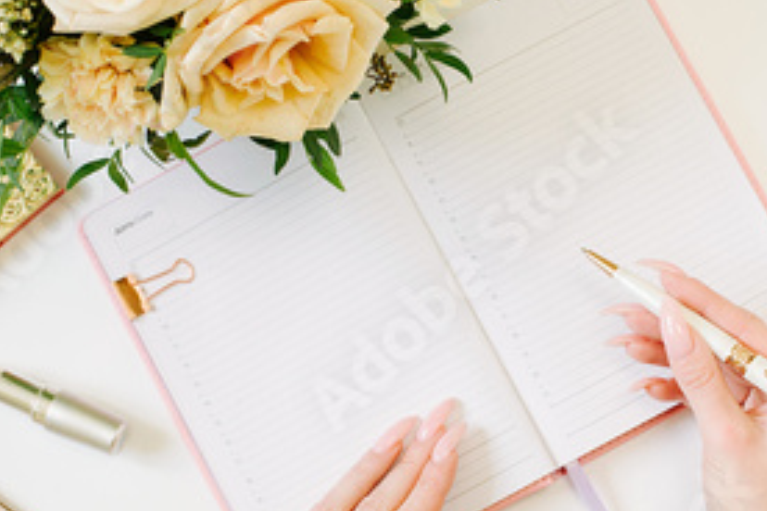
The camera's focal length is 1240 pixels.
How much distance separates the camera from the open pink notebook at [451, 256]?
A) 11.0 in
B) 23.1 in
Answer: B) 23.1 in
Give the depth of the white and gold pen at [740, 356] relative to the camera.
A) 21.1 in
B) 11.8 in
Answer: A) 21.1 in
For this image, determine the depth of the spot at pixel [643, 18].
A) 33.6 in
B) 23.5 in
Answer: B) 23.5 in
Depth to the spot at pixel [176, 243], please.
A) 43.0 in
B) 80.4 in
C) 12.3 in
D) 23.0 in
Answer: D) 23.0 in
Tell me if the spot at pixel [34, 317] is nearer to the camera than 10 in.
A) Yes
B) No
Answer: B) No
